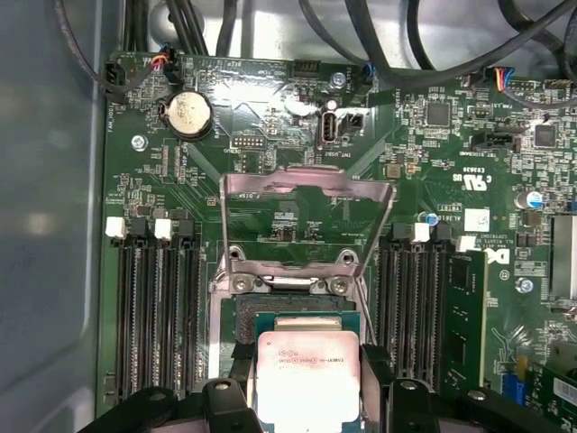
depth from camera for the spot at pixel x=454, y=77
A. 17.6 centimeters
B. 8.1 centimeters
A

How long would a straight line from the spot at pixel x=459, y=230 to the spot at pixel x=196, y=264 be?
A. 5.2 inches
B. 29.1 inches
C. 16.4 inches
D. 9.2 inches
A

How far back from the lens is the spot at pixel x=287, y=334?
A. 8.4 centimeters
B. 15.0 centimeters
B

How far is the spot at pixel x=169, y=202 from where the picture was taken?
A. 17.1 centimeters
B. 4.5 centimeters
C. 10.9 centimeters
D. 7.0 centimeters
A

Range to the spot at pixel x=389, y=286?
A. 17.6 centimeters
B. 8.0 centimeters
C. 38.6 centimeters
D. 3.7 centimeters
A

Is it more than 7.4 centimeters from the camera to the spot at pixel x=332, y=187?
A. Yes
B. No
A

